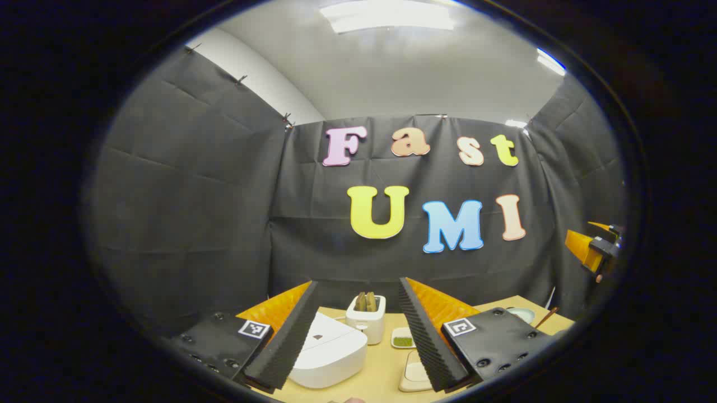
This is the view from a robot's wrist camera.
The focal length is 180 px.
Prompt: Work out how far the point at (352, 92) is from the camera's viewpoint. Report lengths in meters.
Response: It's about 2.186 m away.

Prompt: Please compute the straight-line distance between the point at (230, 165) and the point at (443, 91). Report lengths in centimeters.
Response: I'd say 260.3 cm.

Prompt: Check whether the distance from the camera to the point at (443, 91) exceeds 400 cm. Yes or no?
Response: no

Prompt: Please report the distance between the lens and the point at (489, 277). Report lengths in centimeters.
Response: Its depth is about 71.2 cm.

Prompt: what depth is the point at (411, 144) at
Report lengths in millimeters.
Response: Around 1042 mm.

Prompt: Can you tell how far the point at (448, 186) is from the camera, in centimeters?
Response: 92.6 cm or so.

